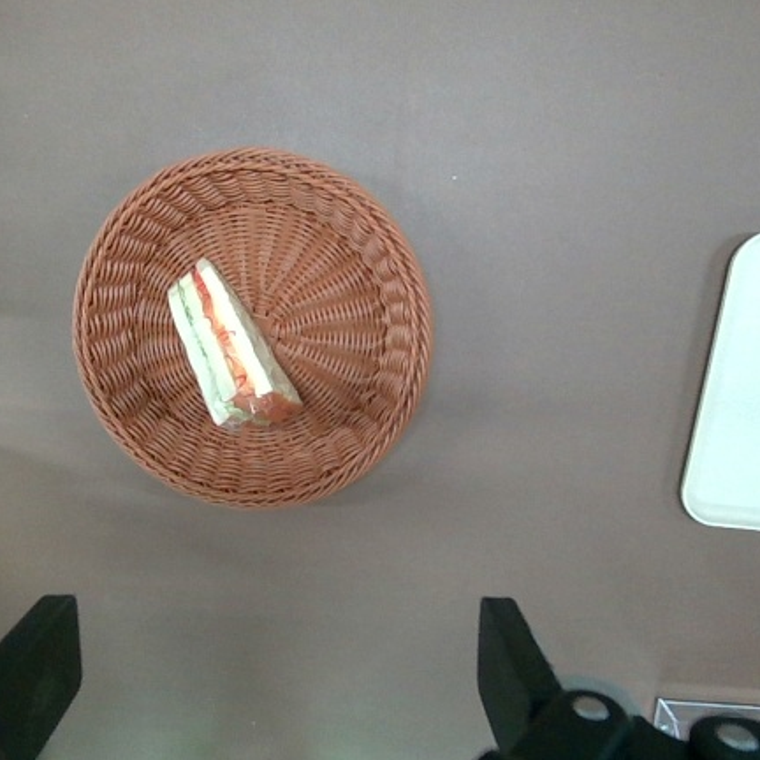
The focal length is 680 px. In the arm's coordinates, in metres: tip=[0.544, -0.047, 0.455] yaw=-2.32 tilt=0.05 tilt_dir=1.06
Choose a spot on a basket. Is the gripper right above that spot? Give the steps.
Basket: at (340, 284)
Where the gripper would land: (340, 360)
Offset right in the picture ≈ 0.001 m
Offset up in the picture ≈ 0.065 m
Picture right, in the arm's axes = (cos(yaw), sin(yaw)) = (cos(-2.32), sin(-2.32)) = (-0.681, -0.732)
Picture up, in the arm's axes = (-sin(yaw), cos(yaw)) = (0.732, -0.681)
Move = offset right * picture right + offset up * picture up = 0.001 * (-0.681, -0.732) + 0.065 * (0.732, -0.681) = (0.047, -0.045) m
Goal = tip + move = (0.544, -0.047) + (0.047, -0.045) = (0.591, -0.092) m
Length of the move = sqrt(0.047^2 + (-0.045)^2) = 0.065 m
Lined up (within 0.02 m)? 0.065 >= 0.02, so no
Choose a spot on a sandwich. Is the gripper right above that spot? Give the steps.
Sandwich: at (231, 349)
Where the gripper would land: (340, 360)
Offset right in the picture ≈ -0.079 m
Offset up in the picture ≈ 0.021 m
Picture right, in the arm's axes = (cos(yaw), sin(yaw)) = (cos(-2.32), sin(-2.32)) = (-0.681, -0.732)
Picture up, in the arm's axes = (-sin(yaw), cos(yaw)) = (0.732, -0.681)
Move = offset right * picture right + offset up * picture up = -0.079 * (-0.681, -0.732) + 0.021 * (0.732, -0.681) = (0.069, 0.044) m
Goal = tip + move = (0.544, -0.047) + (0.069, 0.044) = (0.613, -0.003) m
Length of the move = sqrt(0.069^2 + 0.044^2) = 0.082 m
Lined up (within 0.02 m)? 0.082 >= 0.02, so no
